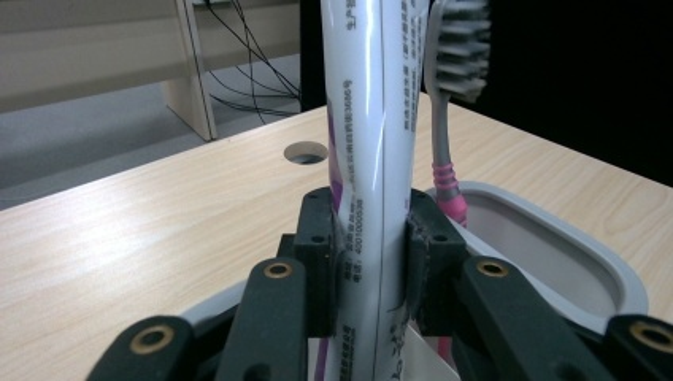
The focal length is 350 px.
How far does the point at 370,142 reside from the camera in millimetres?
78

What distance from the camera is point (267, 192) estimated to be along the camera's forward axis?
0.322 m

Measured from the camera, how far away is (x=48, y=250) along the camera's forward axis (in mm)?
255

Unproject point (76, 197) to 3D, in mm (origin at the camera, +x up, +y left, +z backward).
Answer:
(-6, 232, -305)

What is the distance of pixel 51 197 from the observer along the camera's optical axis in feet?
0.997

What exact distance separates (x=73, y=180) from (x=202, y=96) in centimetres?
60.7

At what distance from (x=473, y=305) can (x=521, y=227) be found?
0.304 ft

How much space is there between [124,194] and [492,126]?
0.427 meters

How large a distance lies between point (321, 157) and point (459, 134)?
0.175m

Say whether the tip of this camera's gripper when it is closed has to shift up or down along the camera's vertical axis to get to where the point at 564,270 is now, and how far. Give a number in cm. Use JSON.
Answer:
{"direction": "down", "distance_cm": 2.2}

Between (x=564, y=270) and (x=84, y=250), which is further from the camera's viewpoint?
(x=84, y=250)

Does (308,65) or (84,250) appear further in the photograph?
(308,65)

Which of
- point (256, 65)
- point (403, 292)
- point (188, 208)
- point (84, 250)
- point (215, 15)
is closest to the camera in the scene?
point (403, 292)

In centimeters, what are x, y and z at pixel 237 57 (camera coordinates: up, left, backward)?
(59.2, 44.3, -153.1)

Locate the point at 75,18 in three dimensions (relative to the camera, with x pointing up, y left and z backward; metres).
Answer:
(0.562, 0.851, -1.113)

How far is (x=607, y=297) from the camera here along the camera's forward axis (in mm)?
112

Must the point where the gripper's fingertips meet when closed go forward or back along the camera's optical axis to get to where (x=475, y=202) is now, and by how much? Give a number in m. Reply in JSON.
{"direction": "forward", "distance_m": 0.035}

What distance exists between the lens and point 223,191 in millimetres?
321

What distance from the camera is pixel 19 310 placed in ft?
0.707

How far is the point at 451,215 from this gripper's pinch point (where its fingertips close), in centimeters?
4.6

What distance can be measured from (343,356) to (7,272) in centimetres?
27.7

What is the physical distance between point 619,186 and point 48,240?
20.46 inches

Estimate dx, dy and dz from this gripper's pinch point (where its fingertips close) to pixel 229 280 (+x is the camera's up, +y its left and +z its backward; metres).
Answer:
(-0.055, 0.084, -0.126)

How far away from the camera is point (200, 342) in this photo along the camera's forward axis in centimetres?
6.1

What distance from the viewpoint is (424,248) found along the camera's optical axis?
7.4 centimetres

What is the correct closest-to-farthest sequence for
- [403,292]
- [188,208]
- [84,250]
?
[403,292], [84,250], [188,208]
